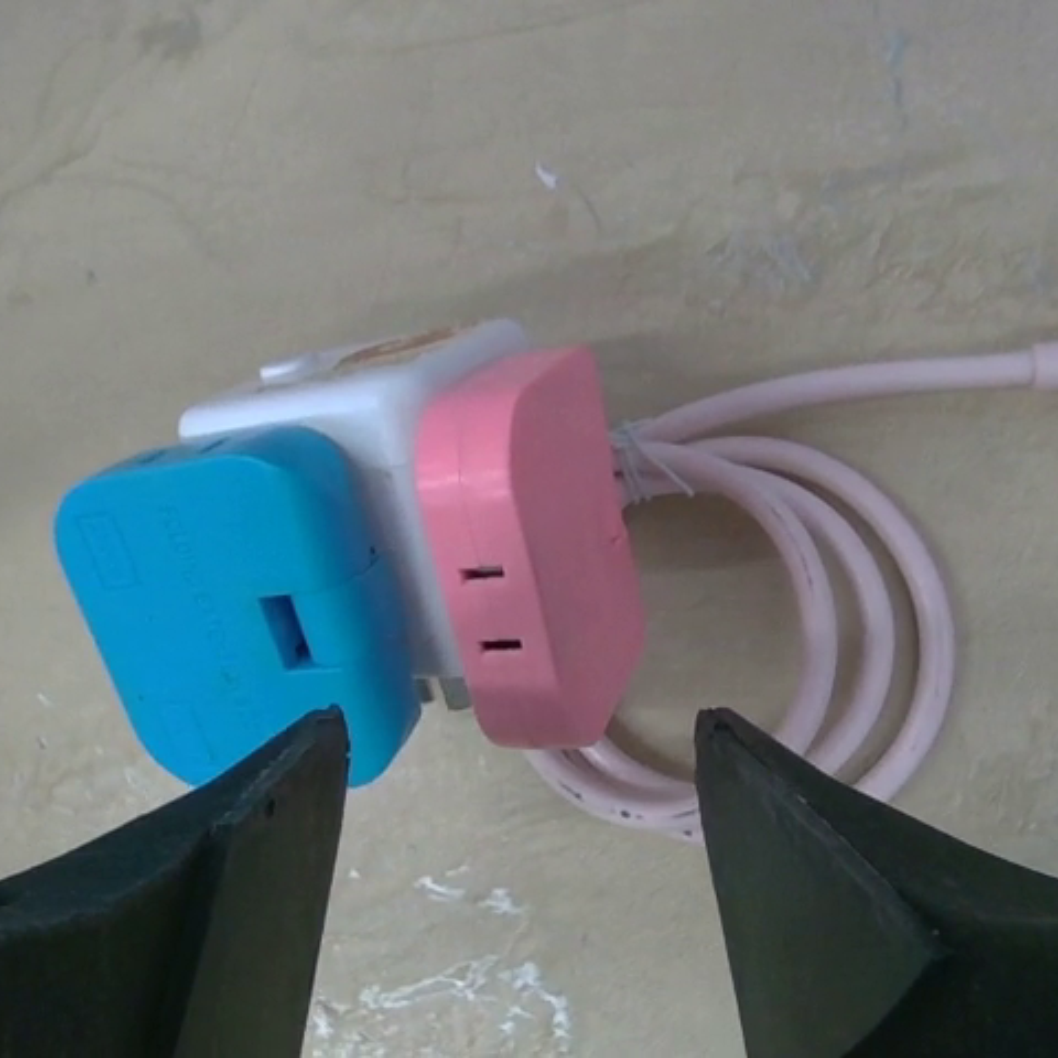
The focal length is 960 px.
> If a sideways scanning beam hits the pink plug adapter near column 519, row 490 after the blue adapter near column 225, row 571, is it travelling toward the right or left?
right
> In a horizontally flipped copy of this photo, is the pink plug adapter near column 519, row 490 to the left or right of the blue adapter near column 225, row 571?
left
